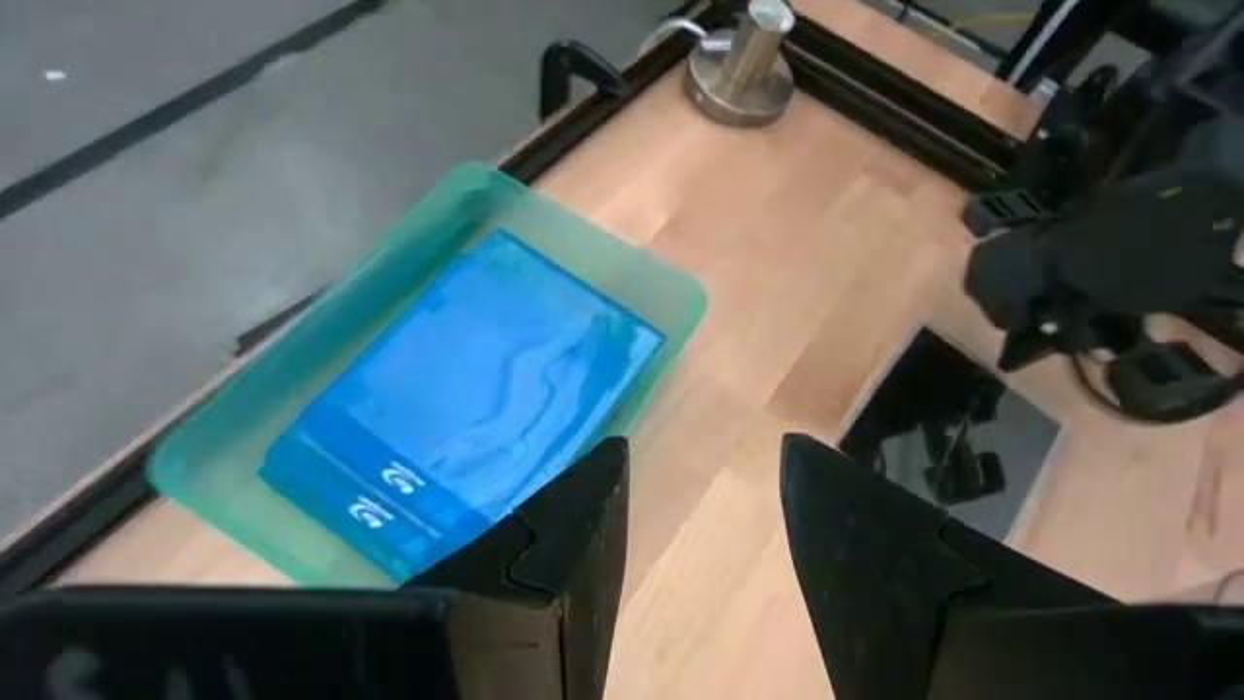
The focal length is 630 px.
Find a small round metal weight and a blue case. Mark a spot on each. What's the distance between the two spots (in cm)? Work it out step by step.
Small round metal weight: pixel (741, 84), depth ~ 55.7 cm
Blue case: pixel (473, 399), depth ~ 36.4 cm
Gap in the image plane ~ 32.7 cm
Depth gap = 55.7 - 36.4 = 19.3 cm
Total distance = sqrt(gap in the image plane**2 + depth gap**2) = sqrt(32.7**2 + 19.3**2) = 38.0 cm
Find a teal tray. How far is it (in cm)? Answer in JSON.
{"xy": [205, 463], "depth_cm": 34.2}
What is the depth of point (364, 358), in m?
0.363
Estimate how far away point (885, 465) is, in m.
0.426
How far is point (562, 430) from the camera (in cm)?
36.6
